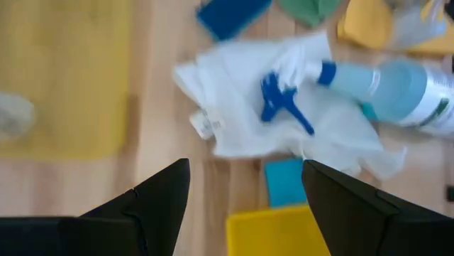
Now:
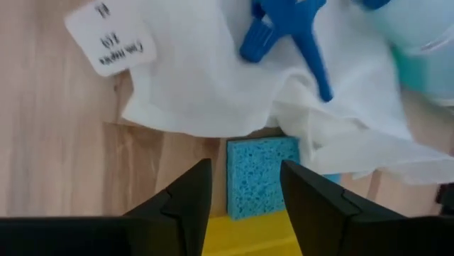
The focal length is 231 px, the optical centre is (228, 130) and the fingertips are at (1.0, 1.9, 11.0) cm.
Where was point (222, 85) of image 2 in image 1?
[254, 134]
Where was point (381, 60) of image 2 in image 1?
[347, 108]
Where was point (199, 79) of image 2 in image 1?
[244, 133]
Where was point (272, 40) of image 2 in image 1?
[274, 110]
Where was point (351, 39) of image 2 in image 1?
[322, 100]
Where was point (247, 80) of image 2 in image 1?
[266, 131]
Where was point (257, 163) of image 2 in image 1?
[283, 174]
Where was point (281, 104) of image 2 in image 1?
[287, 140]
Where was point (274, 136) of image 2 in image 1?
[290, 157]
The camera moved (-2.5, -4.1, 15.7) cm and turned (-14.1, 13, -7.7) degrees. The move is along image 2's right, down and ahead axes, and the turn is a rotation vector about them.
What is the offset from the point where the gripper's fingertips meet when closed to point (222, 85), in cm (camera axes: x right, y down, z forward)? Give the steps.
Match in image 1: (254, 134)
Lens distortion: small, but there's too little parallax to triangulate reliably
Estimated depth ≈ 11.4 cm
Right of the camera = (x − centre x) × depth ÷ focal length = (222 − 228) × 11.4 ÷ 231 = -0.3 cm
Down from the camera = (y − centre y) × depth ÷ focal length = (85 − 130) × 11.4 ÷ 231 = -2.2 cm
Offset = (right, down, depth) − fingertips = (-0.3, -2.2, 11.4) − (1.0, 1.9, 11.0) = (-1.3, -4.1, 0.4) cm
Would closing now pinch that exact spot? no
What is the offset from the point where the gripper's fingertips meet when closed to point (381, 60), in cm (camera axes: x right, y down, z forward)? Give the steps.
Match in image 1: (347, 108)
Lens distortion: small
Corrected for the turn = (347, 108) rotated by (14.1, -13, 7.7) degrees = (296, 65)
Disparity in x = 296 − 381 = -85 px
Pixels from centre = 296 − 228 = 68 px
Depth = (focal length × move right − pixels from centre × move ahead) ÷ disparity = (231 × (-2.5) − 68 × 15.7) ÷ (-85) = (-577.5 − 1067.6) ÷ (-85) = -1645.1 ÷ (-85) = 19.4 cm
Right of the camera ≈ 13.1 cm
Down from the camera ≈ -5.9 cm
Offset = (right, down, depth) − fingertips = (13.1, -5.9, 19.4) − (1.0, 1.9, 11.0) = (12.1, -7.8, 8.4) cm
Would closing now pinch that exact spot? no
